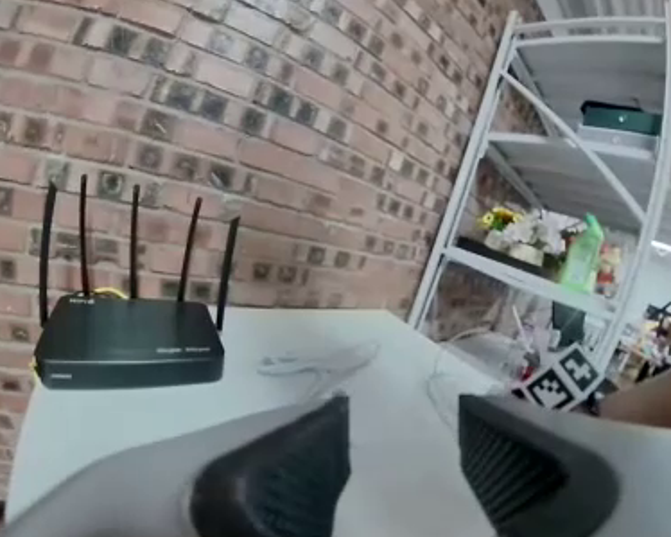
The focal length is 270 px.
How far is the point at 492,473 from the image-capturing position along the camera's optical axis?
62mm

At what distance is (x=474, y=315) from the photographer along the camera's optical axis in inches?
48.55

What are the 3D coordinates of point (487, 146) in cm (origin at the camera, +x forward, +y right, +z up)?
(76.8, 50.1, 42.2)

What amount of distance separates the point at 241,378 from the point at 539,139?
949 mm

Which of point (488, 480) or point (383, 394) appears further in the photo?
point (383, 394)

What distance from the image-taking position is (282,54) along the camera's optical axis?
1.527 ft

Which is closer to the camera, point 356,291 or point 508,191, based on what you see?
point 356,291

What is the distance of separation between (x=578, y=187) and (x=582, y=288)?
0.50 metres

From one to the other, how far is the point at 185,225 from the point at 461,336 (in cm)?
122.4

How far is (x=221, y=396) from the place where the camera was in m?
0.34

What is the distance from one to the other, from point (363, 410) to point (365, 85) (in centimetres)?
68.3

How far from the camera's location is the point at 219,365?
14.27 inches

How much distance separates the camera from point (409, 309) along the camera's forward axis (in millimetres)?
946

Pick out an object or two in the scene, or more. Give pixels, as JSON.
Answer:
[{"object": "brick wall", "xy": [165, 45]}]

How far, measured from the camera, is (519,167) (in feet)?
2.89

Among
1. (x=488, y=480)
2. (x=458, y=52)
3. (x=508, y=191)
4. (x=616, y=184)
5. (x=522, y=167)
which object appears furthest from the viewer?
(x=508, y=191)

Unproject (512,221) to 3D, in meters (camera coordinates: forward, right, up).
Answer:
(0.768, 0.585, 0.159)

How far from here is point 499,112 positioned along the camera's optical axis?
2.736 ft
